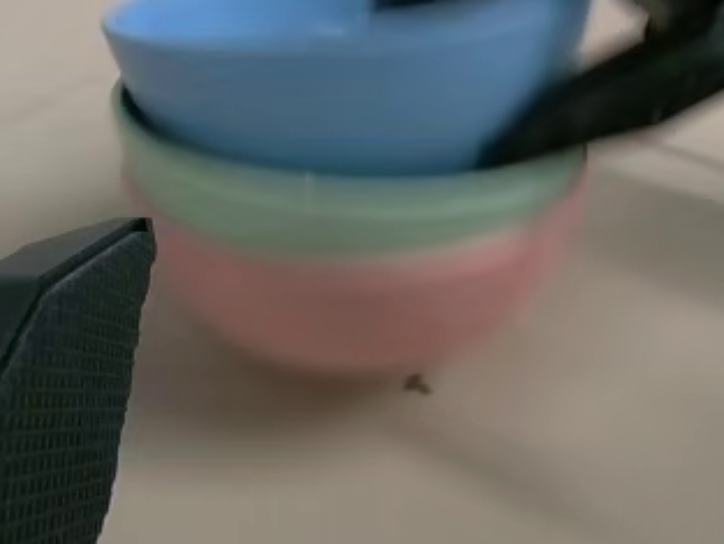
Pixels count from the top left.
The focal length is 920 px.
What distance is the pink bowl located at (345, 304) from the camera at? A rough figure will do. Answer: 21 cm
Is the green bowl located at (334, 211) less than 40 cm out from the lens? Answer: Yes
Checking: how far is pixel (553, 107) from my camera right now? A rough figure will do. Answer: 20 cm
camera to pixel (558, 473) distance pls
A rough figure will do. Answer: 25 cm
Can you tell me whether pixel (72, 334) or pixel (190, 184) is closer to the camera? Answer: Pixel (72, 334)
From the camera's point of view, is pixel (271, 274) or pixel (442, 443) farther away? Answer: Pixel (442, 443)
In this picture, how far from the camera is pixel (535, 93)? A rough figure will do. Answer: 20 cm
